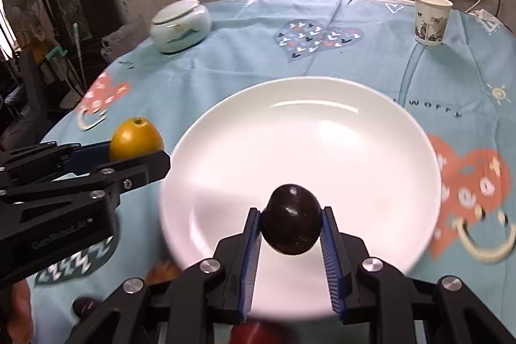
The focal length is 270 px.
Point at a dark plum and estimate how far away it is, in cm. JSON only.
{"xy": [291, 220], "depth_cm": 10.9}
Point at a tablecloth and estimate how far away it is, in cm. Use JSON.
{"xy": [510, 73], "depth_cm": 31.1}
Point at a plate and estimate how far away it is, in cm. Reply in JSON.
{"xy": [296, 143], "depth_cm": 28.2}
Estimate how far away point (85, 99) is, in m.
0.40
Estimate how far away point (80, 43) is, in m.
1.20
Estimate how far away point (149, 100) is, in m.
0.39
